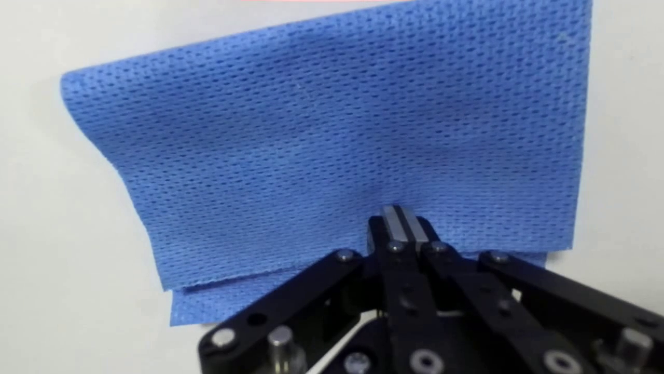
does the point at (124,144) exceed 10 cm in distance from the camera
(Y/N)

Y

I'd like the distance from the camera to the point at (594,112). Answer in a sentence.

The depth is 16.3 cm.

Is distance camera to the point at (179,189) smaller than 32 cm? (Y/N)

Y

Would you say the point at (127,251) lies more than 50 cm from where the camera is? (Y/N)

N

